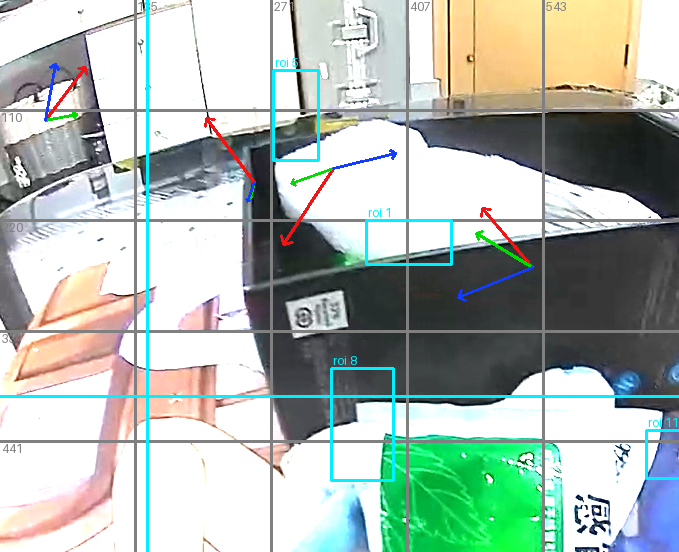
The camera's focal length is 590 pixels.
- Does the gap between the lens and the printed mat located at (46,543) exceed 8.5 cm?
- Yes.
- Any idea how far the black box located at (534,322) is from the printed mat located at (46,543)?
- Approximately 17 cm.
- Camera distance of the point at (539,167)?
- Approximately 24 cm.
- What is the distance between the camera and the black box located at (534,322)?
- Approximately 14 cm.
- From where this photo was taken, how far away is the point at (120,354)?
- Approximately 25 cm.
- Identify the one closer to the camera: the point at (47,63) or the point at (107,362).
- The point at (107,362).
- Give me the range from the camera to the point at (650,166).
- Approximately 23 cm.
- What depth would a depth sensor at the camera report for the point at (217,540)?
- Approximately 16 cm.
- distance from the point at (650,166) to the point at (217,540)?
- Approximately 23 cm.
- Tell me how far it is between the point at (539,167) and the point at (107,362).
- Approximately 21 cm.
